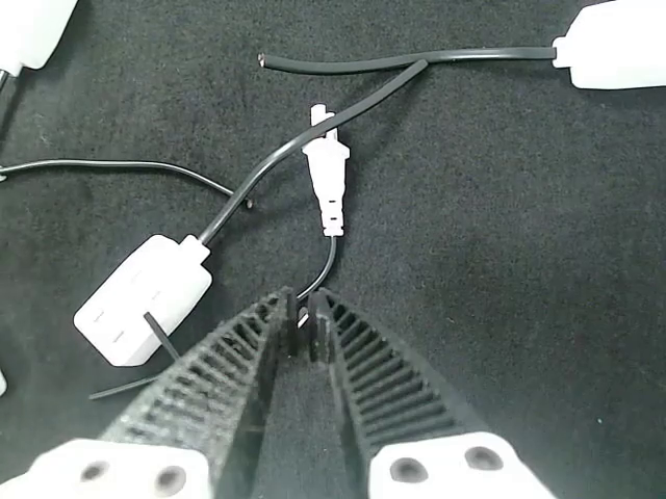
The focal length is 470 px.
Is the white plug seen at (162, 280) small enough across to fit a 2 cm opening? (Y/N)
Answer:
N
